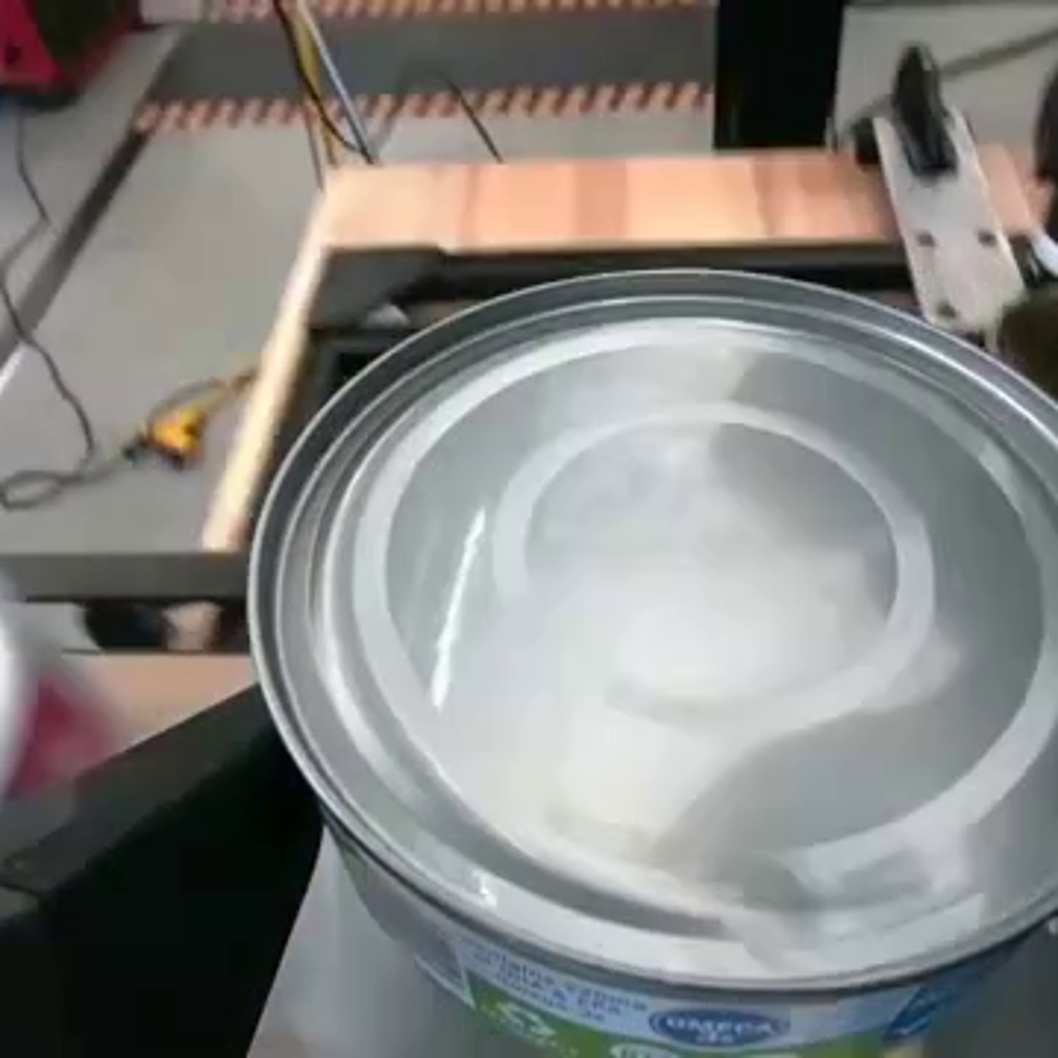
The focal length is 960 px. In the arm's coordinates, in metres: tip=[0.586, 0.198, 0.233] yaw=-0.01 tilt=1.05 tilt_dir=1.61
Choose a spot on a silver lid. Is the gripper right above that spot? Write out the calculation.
Silver lid: at (724, 630)
Where the gripper would land: (698, 704)
Error right in the picture ≈ 0.003 m
Error up in the picture ≈ -0.007 m, ignoring height (the point only appears above the landing spot because of the viewpoint)
Picture right, in the arm's axes = (cos(yaw), sin(yaw)) = (cos(-0.01), sin(-0.01)) = (1.000, -0.010)
Picture up, in the arm's axes = (-sin(yaw), cos(yaw)) = (0.010, 1.000)
Move = error right × picture right + error up × picture up = 0.003 × (1.000, -0.010) + (-0.007) × (0.010, 1.000) = (0.003, -0.007) m
New position = tip + move = (0.586, 0.198) + (0.003, -0.007) = (0.589, 0.191) m
Length of the move = √(0.003² + (-0.007)²) = 0.008 m
Lined up (within 0.02 m)? 0.008 < 0.02, so yes
